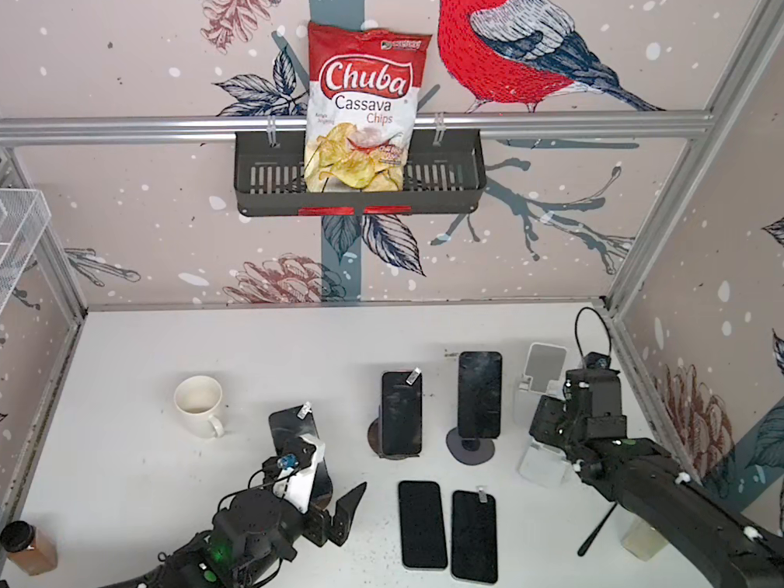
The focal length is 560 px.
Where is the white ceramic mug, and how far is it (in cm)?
(198, 398), 100.2 cm
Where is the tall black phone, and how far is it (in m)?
(479, 404), 0.943 m
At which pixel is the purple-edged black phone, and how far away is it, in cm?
(401, 403), 95.7 cm
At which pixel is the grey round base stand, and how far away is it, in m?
(472, 450), 1.004 m
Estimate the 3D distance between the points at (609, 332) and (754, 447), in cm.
40.6
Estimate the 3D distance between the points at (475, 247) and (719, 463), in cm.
58.4
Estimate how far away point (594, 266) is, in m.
1.214
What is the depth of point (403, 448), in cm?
95.8
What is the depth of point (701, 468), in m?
1.010
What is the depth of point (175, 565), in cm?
62.2
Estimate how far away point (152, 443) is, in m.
1.026
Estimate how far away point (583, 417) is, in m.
0.712
